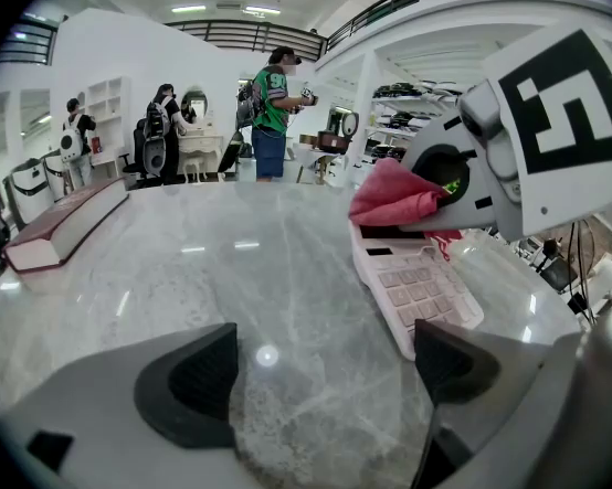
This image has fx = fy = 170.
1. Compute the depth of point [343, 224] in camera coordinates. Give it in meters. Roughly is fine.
0.25
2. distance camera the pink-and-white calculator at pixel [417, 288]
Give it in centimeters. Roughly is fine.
12
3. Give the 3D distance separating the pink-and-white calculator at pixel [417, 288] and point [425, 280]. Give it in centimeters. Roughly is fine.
2
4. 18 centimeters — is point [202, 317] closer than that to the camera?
yes
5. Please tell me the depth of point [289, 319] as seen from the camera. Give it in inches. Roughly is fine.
5
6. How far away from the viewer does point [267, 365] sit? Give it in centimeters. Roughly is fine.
9
